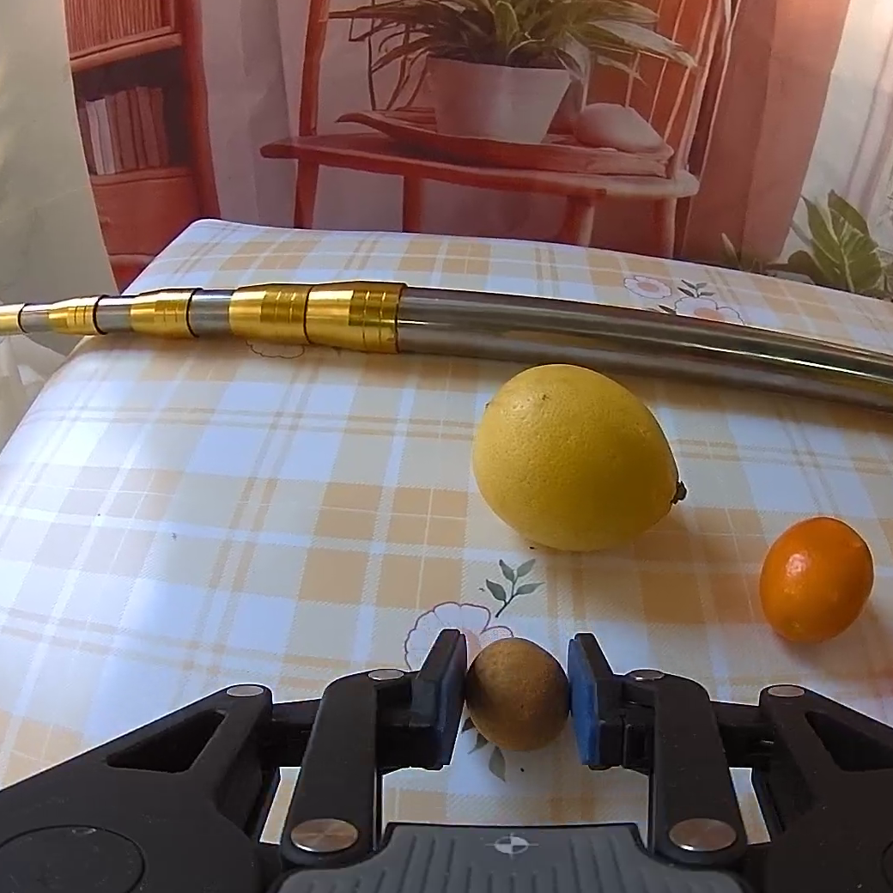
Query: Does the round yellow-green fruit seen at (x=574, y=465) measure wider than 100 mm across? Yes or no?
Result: No
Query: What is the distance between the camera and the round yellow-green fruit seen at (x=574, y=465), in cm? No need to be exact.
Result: Around 18 cm
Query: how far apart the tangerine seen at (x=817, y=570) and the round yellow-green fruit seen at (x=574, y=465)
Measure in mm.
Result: Around 79 mm
